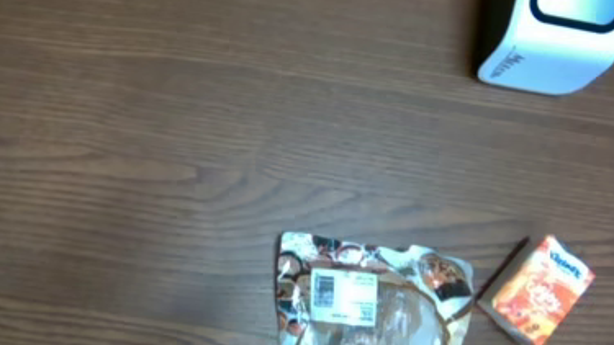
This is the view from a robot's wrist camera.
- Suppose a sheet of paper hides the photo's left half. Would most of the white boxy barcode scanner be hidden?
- No.
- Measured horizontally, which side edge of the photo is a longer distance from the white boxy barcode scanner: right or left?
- Left.
